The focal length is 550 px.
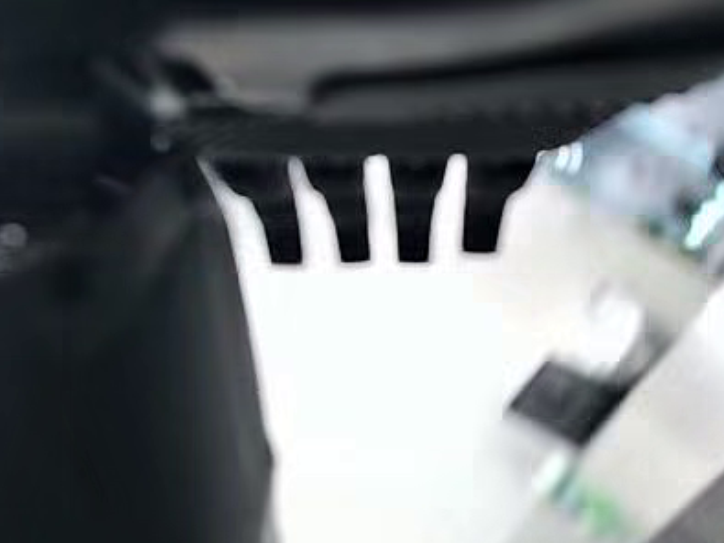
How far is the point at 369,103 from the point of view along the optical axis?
6.4 cm

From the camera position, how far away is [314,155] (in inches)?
3.02

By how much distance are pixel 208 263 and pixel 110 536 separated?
32mm

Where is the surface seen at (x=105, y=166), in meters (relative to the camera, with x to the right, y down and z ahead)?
(-0.026, -0.011, 0.059)

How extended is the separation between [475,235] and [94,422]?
0.127 metres

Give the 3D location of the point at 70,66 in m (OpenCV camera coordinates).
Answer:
(-0.027, -0.019, 0.055)

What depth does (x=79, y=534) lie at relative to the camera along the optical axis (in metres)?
0.064

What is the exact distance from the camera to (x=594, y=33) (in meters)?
0.055

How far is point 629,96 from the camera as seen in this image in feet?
0.199

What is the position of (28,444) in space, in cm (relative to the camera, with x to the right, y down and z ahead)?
(-3.3, 1.7, 6.0)

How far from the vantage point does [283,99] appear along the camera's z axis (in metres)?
0.064

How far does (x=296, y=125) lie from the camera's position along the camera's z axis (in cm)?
7.0

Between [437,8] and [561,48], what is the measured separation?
1.4 cm

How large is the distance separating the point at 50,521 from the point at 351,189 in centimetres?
9.4

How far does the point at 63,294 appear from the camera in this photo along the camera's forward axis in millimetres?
56

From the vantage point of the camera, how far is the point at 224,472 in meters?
0.074

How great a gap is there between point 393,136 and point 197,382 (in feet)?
0.130
